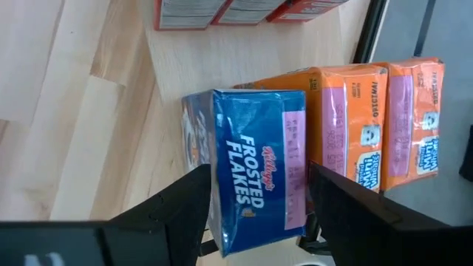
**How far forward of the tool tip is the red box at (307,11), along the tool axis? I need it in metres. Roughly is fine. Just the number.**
0.12

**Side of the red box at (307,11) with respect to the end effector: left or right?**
right

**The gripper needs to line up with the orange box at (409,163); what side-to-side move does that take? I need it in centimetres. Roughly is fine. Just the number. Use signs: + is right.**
+8

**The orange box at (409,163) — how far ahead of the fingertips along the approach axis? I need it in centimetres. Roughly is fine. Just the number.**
1

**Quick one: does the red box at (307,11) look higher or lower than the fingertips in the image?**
Higher

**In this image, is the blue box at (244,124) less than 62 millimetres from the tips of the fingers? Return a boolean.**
True

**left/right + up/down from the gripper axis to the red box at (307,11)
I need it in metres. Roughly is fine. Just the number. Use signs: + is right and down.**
+0.05, -0.08

